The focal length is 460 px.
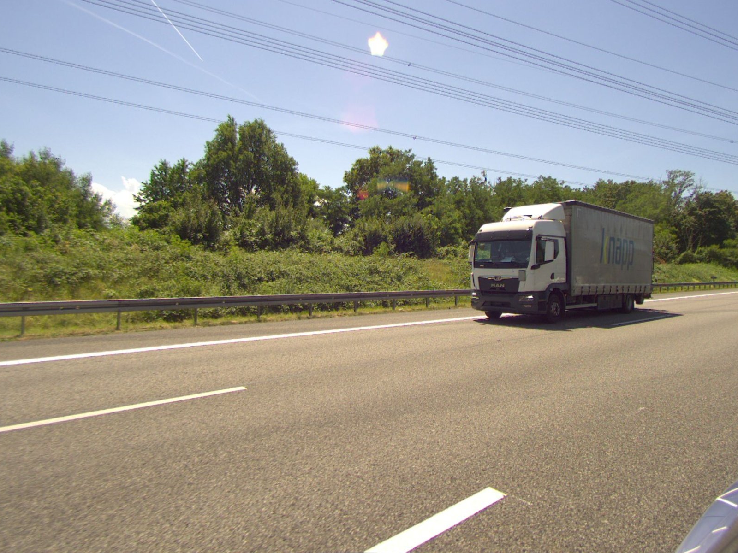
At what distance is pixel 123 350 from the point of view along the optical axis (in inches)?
346

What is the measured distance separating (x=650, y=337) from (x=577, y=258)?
4.45 m

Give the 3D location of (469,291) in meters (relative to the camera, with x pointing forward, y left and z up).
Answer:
(20.98, -4.59, -0.67)

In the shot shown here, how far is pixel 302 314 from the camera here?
14.7m

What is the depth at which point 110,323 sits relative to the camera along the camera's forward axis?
12.8 metres

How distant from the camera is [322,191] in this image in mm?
55896

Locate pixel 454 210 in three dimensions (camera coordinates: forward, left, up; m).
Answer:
(60.67, -11.34, 8.44)

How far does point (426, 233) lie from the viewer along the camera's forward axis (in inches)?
1311

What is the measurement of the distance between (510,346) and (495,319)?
17.6 feet

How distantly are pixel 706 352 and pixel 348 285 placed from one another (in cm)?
1364

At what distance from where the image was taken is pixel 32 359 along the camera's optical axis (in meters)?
7.43

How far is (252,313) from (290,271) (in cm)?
383

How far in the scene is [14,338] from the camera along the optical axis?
380 inches

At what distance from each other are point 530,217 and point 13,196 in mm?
24667

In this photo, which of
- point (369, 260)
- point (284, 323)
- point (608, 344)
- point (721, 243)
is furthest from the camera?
point (721, 243)

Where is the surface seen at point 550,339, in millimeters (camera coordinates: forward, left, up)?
(10082, -3980, -1331)

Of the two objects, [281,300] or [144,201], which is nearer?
[281,300]

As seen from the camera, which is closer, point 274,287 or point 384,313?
point 384,313

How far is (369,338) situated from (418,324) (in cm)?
321

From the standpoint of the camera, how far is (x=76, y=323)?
12.5 m

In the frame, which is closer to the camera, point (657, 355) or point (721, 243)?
point (657, 355)

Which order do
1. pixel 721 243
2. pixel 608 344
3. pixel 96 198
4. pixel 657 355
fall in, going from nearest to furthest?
pixel 657 355 → pixel 608 344 → pixel 96 198 → pixel 721 243

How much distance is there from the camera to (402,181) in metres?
56.5
